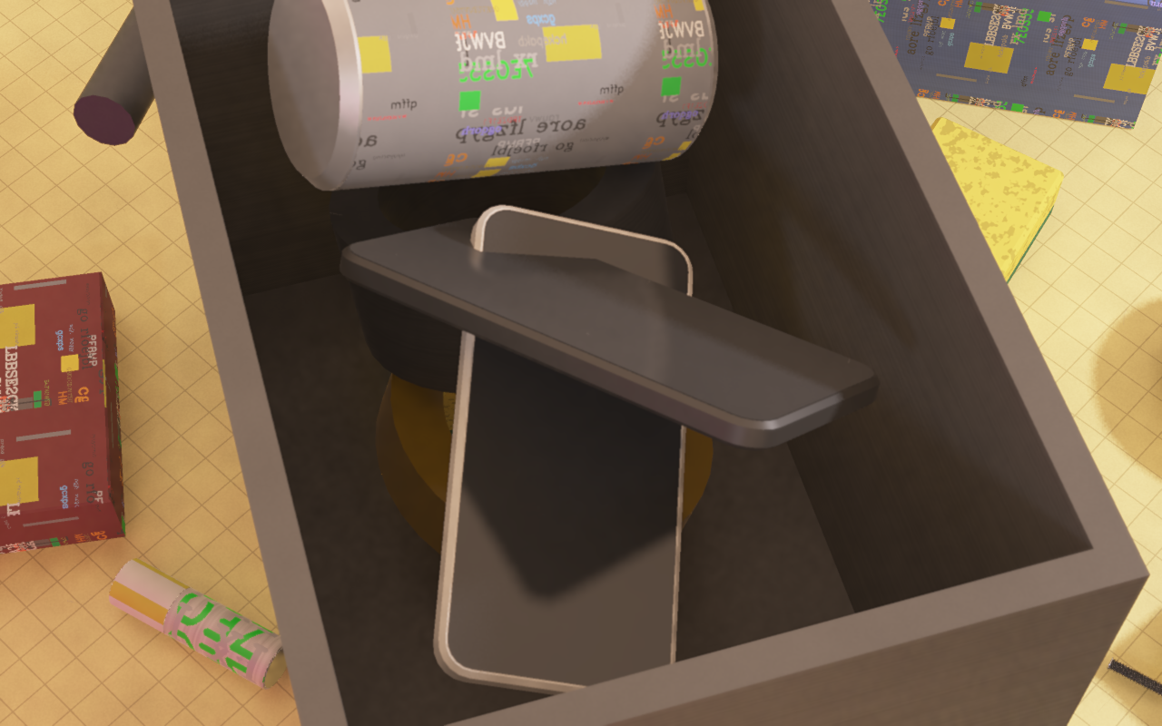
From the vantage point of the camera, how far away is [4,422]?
0.717 meters

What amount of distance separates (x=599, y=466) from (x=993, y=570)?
0.113m

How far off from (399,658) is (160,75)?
23.7cm

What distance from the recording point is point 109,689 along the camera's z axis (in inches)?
27.27

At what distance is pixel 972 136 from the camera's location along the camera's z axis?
790 mm

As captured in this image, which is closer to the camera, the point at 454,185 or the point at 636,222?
the point at 636,222

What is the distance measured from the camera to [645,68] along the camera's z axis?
59.1cm

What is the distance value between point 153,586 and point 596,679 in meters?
0.212

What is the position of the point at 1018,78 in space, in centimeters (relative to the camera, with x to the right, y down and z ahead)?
(17.7, -11.5, 81.2)

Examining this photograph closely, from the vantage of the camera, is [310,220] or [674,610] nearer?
[674,610]

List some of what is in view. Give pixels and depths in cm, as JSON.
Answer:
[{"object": "can", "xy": [486, 85], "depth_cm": 56.7}, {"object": "battery", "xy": [199, 622], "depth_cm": 68.7}]

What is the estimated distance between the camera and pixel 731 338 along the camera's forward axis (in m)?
0.545

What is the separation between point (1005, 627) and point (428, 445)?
0.750 feet

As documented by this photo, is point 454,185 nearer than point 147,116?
Yes

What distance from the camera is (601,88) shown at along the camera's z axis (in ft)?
1.921

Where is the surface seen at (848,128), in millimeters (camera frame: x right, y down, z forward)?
(77, -68, 582)

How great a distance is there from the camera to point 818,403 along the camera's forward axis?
0.512m

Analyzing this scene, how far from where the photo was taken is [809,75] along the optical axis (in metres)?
0.607
